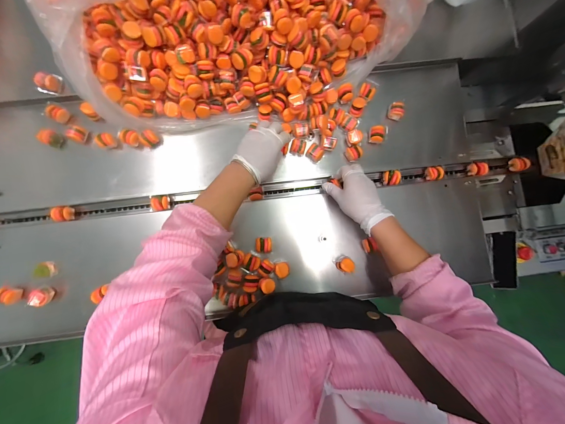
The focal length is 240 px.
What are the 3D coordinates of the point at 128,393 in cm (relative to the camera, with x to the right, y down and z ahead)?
(-13.2, 15.5, 20.8)

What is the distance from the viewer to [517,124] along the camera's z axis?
0.69m

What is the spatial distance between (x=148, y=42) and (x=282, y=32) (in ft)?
0.80

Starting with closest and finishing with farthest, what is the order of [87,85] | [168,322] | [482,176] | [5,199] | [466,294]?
[168,322], [466,294], [87,85], [482,176], [5,199]

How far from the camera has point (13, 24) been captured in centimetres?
55.6

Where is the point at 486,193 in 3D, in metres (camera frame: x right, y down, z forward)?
(0.476, -0.044, 0.568)

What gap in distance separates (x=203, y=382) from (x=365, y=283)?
40.7 centimetres

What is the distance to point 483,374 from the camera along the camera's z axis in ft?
0.73

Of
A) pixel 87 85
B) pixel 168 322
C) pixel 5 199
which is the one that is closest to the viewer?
pixel 168 322

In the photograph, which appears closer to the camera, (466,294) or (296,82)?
(466,294)

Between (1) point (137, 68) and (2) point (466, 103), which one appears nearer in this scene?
(1) point (137, 68)

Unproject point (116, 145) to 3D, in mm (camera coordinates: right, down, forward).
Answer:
(-350, -139, 512)

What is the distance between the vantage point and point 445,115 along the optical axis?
0.75 m

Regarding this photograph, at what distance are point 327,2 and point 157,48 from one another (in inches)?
13.32

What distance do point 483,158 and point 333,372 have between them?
0.60 meters

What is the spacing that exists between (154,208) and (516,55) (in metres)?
0.95

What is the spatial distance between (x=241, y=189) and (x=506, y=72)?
2.592ft

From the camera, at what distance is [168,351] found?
0.810 ft

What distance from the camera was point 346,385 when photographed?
0.765 feet

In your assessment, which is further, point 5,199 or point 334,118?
point 5,199

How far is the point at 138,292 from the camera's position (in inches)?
11.57

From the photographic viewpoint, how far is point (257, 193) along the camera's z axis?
0.53 m

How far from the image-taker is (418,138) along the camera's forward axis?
843 mm
